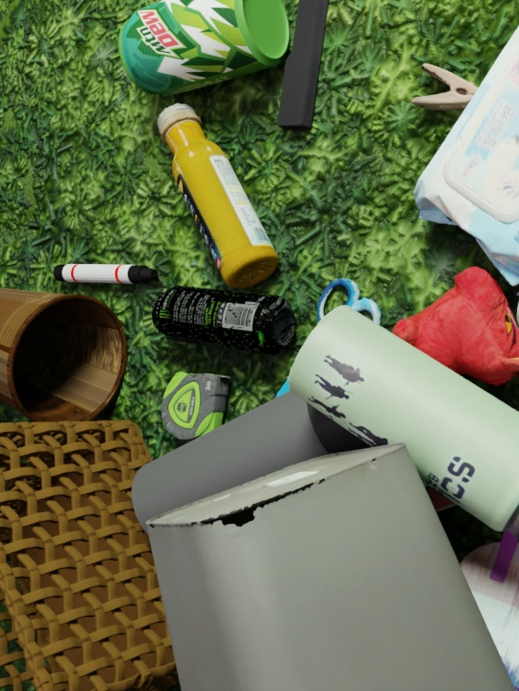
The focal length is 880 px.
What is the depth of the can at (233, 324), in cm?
80.0
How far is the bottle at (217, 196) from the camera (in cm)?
81.5
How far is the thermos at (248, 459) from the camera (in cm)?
75.1
